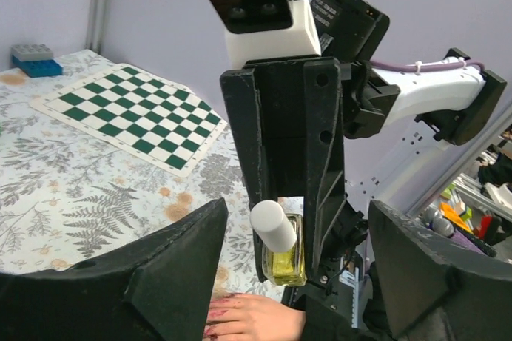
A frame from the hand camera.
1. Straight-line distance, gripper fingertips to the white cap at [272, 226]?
0.6 inches.
